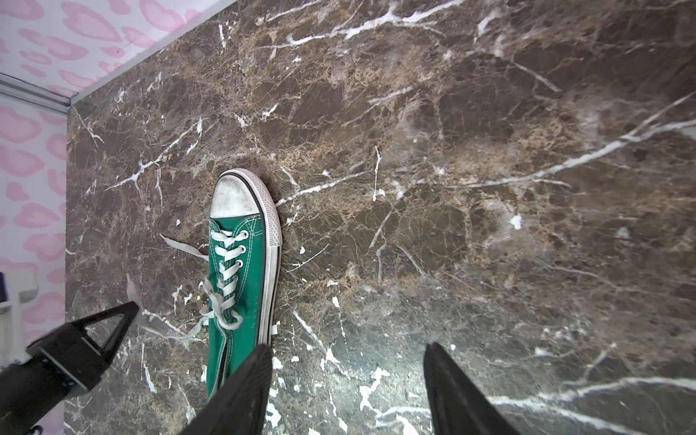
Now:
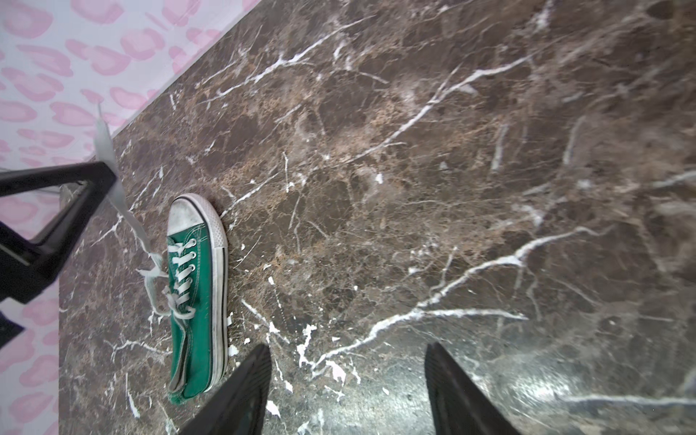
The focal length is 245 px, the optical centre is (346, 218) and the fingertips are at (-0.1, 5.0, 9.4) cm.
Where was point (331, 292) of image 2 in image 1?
[417, 341]
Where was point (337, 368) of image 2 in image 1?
[410, 427]
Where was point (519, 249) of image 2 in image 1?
out of view
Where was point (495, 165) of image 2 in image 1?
out of view
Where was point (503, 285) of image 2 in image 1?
[677, 413]
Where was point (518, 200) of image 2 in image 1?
out of view
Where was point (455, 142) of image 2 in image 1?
[652, 206]
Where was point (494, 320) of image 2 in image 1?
out of view
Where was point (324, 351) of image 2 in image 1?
[396, 404]
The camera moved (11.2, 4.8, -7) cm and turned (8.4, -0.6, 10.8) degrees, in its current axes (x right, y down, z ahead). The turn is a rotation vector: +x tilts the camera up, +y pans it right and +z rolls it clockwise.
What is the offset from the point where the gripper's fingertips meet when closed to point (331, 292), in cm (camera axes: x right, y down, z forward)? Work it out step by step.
In image 1: (417, 341)
Lens distortion: small
Corrected for the turn = (417, 341) rotated by (-8.4, 0.6, -10.8) degrees = (453, 372)
Shift in x = 453 − 331 = 122 px
Pixels from centre = 453 − 346 = 107 px
Depth = (focal length × move right − pixels from centre × move ahead) ÷ shift = (245 × 11.2 − 107 × (-7)) ÷ 122 = (2744 − (-749)) ÷ 122 = 3493 ÷ 122 = 28.6 cm
Right of the camera ≈ -1.8 cm
Down from the camera ≈ 8.1 cm
From the fingertips = (right, down, depth) − fingertips = (-1.8, 8.1, 28.6) − (-0.1, 5.0, 9.4) = (-1.7, 3.1, 19.2) cm
Is that point where the fingertips would close? no
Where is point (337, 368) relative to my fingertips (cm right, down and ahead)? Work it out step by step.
In image 1: (410, 427)
Lens distortion: small
Corrected for the turn = (410, 427) rotated by (-8.4, 0.6, -10.8) degrees = (470, 480)
Shift in x = 470 − 337 = 133 px
Pixels from centre = 470 − 346 = 124 px
Depth = (focal length × move right − pixels from centre × move ahead) ÷ shift = (245 × 11.2 − 124 × (-7)) ÷ 133 = (2744 − (-868)) ÷ 133 = 3612 ÷ 133 = 27.2 cm
Right of the camera ≈ -1.0 cm
Down from the camera ≈ 15.7 cm
From the fingertips = (right, down, depth) − fingertips = (-1.0, 15.7, 27.2) − (-0.1, 5.0, 9.4) = (-0.9, 10.7, 17.8) cm
Is that point where the fingertips would close? no
